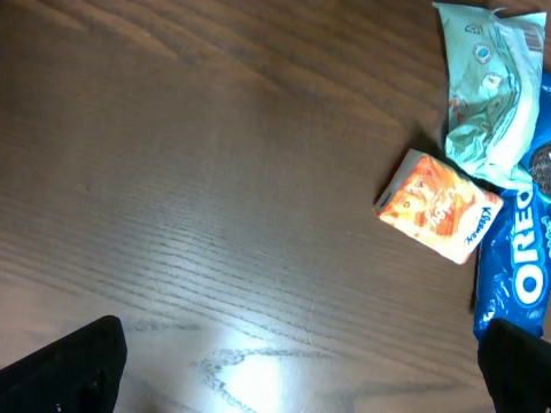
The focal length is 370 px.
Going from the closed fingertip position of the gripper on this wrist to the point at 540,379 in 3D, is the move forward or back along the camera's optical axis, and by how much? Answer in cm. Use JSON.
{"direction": "back", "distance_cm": 2.6}

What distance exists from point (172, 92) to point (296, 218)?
0.122 meters

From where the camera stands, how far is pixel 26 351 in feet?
0.944

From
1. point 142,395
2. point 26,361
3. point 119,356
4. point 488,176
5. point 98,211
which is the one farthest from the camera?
point 142,395

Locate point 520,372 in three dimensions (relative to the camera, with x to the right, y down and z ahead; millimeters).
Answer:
(52, 35, 75)

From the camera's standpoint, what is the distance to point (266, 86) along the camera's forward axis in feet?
0.845

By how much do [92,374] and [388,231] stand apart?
0.743ft

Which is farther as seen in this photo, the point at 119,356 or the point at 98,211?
the point at 98,211

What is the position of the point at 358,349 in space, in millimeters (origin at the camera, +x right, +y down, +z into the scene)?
(66, 113, 290)

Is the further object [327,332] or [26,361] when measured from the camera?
[327,332]

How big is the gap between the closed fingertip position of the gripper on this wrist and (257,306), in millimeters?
194

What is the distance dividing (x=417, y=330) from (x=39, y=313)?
0.286 m

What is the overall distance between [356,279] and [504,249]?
0.108m

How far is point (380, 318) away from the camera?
286mm

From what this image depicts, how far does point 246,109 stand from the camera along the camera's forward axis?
0.853 feet

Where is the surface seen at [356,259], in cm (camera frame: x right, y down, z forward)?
(6.1, 4.0, 27.8)

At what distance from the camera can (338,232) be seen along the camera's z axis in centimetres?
27.4

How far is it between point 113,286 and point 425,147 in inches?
9.83

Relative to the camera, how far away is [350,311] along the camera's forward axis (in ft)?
0.934

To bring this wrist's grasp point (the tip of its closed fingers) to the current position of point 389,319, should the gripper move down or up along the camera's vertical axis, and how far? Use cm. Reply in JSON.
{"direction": "down", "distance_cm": 5.5}

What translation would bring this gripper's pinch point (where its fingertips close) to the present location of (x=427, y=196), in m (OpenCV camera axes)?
(0.095, -0.040, 0.145)

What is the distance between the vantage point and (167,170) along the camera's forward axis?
26.6cm

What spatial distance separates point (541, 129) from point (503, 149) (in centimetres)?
4.0

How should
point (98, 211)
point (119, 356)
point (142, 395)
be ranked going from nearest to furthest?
point (119, 356)
point (98, 211)
point (142, 395)

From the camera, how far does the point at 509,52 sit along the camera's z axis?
0.215 meters

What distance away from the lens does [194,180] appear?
10.54 inches

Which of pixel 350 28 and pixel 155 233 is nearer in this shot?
pixel 350 28
